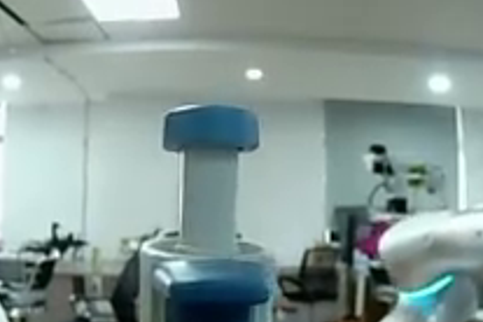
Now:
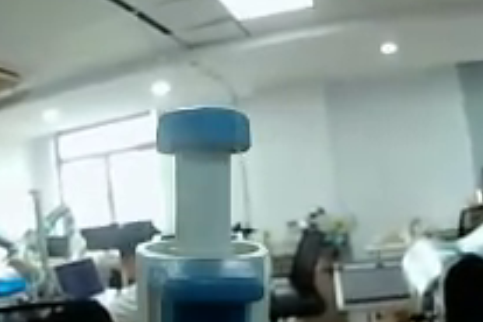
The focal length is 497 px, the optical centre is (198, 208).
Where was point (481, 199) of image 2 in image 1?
[328, 239]
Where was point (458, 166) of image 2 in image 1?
[310, 203]
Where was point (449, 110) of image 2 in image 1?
[308, 145]
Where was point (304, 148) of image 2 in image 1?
[151, 164]
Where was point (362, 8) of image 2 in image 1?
[233, 29]
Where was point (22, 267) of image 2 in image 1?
out of view
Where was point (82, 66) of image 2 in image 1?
out of view
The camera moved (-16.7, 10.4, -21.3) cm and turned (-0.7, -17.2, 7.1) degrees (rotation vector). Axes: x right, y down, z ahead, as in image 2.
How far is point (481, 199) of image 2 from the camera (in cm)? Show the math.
In image 1: (328, 239)
Lens distortion: too large to triangulate
Estimated depth ≈ 486.8 cm
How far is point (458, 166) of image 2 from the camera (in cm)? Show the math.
In image 1: (310, 203)
Lens distortion: too large to triangulate
Estimated depth ≈ 498.7 cm
